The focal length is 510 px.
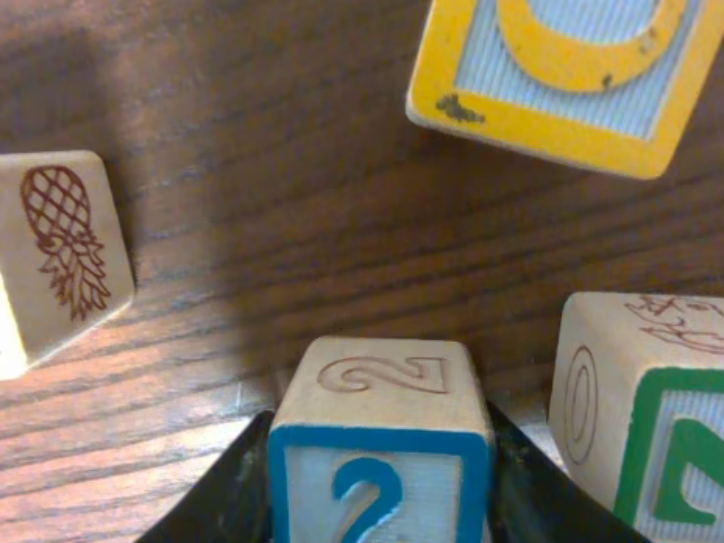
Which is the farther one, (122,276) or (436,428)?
(122,276)

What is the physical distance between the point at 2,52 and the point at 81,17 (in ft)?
0.053

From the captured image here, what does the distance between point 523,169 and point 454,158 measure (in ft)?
0.039

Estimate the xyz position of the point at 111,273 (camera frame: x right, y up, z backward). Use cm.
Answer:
(-4.5, 0.0, -9.0)

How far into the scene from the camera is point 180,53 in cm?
8.6

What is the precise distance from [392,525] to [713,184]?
7.6 cm

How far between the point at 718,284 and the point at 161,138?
3.99 inches

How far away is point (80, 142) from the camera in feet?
0.298

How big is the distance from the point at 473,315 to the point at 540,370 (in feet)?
0.054

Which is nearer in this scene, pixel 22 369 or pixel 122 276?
pixel 22 369

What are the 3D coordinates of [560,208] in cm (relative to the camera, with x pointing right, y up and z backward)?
(3.4, 1.1, -8.7)

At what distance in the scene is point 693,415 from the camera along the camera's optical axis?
62 millimetres

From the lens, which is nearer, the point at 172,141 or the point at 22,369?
the point at 22,369

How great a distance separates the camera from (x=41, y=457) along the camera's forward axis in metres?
0.109

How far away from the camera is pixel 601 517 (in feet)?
0.187

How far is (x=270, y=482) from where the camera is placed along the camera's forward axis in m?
0.074

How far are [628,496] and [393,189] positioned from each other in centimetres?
5.7

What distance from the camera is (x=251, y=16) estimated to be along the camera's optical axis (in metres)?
0.083

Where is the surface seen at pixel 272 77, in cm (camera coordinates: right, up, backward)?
(-1.5, 3.3, -8.6)

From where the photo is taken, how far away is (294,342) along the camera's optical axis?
0.097 metres

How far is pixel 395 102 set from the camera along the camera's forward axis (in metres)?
0.085
